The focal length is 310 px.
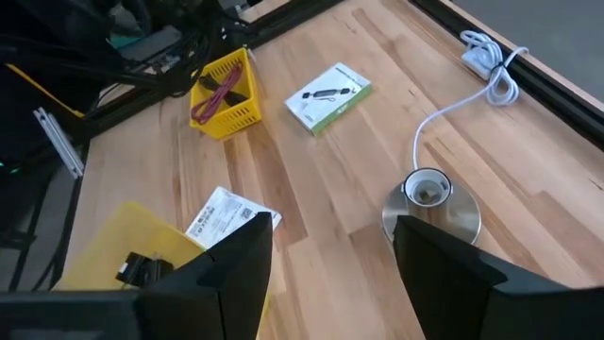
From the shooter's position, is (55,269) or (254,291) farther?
(55,269)

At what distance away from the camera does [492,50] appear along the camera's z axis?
1.243 ft

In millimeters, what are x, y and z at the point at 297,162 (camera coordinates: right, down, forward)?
(-15, -13, 447)

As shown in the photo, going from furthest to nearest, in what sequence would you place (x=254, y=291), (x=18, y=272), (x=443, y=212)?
1. (x=18, y=272)
2. (x=443, y=212)
3. (x=254, y=291)

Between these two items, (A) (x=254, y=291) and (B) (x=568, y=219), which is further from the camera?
(B) (x=568, y=219)

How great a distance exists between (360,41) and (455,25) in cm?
15.5

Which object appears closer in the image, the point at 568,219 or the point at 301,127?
the point at 568,219

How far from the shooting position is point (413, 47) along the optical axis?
49.0cm

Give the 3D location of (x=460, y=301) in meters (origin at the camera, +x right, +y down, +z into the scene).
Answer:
(0.033, 0.029, 0.067)

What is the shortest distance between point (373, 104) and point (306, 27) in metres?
0.281

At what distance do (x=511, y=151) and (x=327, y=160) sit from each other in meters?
0.222

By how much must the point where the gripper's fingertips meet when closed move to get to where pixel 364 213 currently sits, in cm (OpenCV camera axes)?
(5.7, 3.2, 26.0)

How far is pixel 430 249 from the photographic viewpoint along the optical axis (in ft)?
0.257

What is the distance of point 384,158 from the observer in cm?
40.0

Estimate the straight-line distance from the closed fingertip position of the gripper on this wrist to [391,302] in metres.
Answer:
0.240

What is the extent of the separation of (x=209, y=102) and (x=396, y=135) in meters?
0.297

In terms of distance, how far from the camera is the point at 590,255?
0.893 ft

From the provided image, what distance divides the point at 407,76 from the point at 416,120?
0.293ft

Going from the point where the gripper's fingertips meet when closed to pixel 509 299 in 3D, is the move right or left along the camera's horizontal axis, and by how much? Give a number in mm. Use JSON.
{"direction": "right", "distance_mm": 24}

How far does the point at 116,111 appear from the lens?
69.3 centimetres

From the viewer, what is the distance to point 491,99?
0.378m

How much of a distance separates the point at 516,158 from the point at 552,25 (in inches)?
64.64

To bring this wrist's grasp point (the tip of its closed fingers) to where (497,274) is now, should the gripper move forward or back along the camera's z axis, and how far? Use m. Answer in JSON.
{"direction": "back", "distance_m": 0.047}

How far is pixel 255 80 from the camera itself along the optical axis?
0.592 m

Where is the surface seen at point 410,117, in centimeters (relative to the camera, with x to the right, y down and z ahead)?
(13.9, -7.4, 42.0)

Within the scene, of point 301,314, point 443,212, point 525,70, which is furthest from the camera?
point 525,70

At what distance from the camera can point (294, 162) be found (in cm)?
44.9
